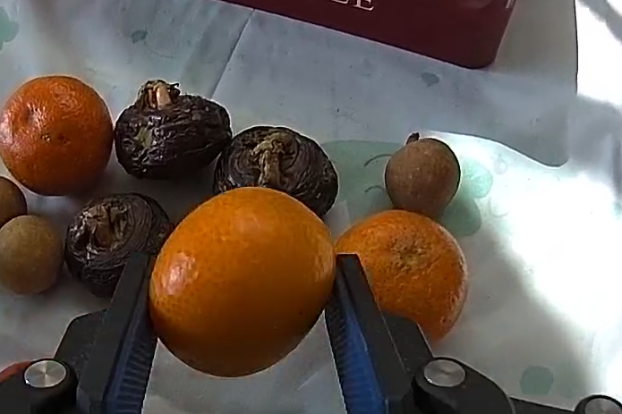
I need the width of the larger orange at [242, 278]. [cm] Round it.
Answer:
About 3 centimeters across.
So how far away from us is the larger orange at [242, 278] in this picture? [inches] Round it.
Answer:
That's 4 inches.
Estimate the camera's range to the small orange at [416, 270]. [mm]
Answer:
That's 135 millimeters.
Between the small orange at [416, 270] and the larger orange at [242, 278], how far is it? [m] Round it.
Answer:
Roughly 0.06 meters in a straight line.
